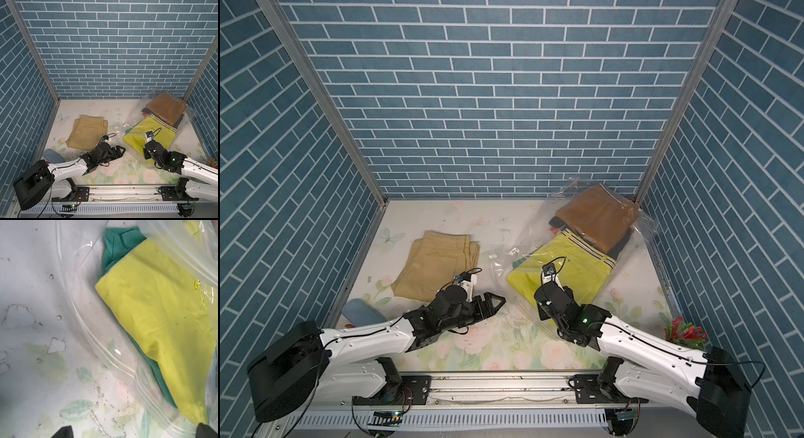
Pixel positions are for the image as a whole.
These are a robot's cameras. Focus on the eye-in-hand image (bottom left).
The point at (x=181, y=338) lies at roughly 21.7 cm from the camera.
The point at (x=71, y=406) lies at roughly 15.0 cm from the camera.
The point at (x=69, y=223) lies at roughly 17.6 cm from the camera.
The point at (x=51, y=343) lies at roughly 14.7 cm from the camera.
The point at (x=109, y=235) lies at roughly 20.7 cm from the camera.
The point at (x=154, y=285) lies at roughly 19.0 cm from the camera.
The point at (x=95, y=238) lies at a distance from the point at (x=109, y=235) of about 2.2 cm.
Taking depth into account, the point at (x=181, y=338) and the point at (x=71, y=406) are 17.3 cm apart.
